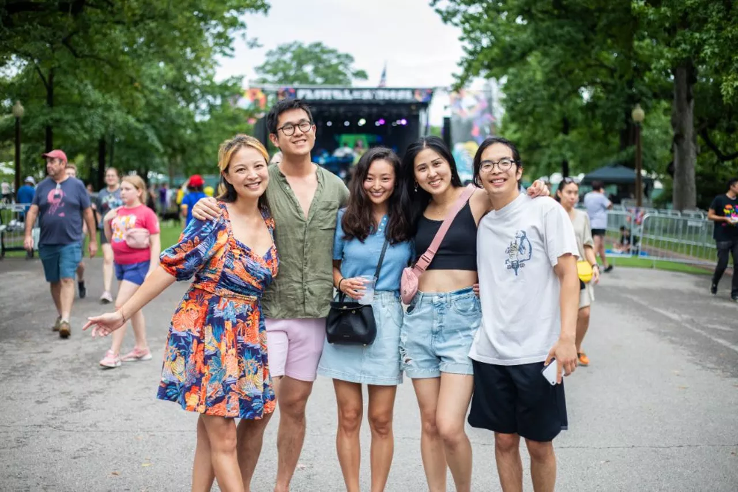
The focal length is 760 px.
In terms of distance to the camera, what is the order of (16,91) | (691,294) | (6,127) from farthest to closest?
(6,127) → (16,91) → (691,294)

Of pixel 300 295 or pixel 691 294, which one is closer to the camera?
pixel 300 295

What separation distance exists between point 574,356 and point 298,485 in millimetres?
1874

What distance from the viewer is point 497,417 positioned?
3623 millimetres

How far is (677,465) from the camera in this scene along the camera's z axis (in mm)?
4715

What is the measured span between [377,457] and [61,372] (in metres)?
4.25

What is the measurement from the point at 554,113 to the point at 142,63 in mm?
15198

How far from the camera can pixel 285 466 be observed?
4.09 meters

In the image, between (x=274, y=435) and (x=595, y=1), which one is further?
(x=595, y=1)

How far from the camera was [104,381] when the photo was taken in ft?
22.2

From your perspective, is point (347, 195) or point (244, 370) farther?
point (347, 195)

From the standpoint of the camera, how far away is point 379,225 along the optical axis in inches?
156

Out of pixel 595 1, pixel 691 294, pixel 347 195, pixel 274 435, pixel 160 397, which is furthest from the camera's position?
pixel 595 1

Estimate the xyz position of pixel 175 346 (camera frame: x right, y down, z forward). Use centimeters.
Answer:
(-89, 47, 353)

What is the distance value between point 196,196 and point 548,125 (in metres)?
26.5

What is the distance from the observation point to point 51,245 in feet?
28.4

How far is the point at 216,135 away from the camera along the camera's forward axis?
40.5 metres

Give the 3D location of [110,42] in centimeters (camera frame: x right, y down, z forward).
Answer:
(-537, -422, 1585)

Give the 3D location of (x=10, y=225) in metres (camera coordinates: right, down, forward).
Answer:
(-8.34, -0.48, 17.73)

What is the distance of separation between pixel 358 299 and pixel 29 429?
9.64 ft

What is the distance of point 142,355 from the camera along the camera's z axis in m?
7.68

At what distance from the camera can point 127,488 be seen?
14.1ft

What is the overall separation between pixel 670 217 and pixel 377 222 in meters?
14.9
